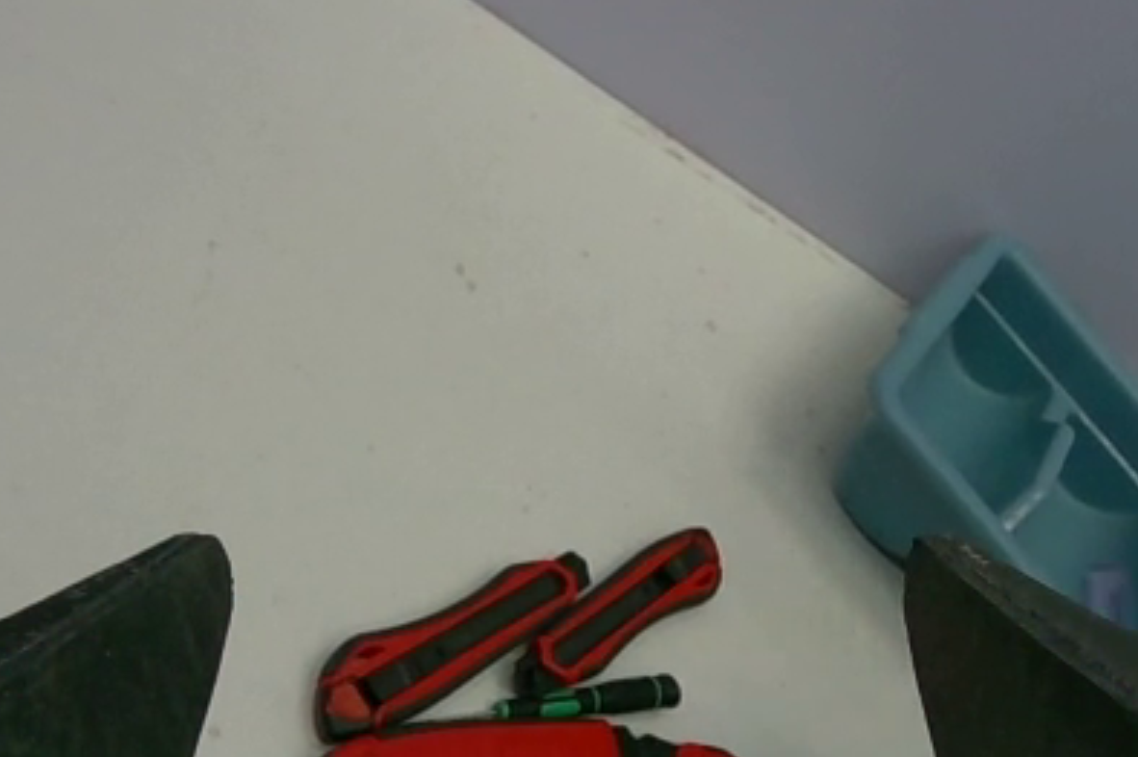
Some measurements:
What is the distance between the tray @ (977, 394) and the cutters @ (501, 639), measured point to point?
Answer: 20.0 in.
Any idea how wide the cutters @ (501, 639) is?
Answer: 1.2 in.
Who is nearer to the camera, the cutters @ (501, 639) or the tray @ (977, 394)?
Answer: The cutters.
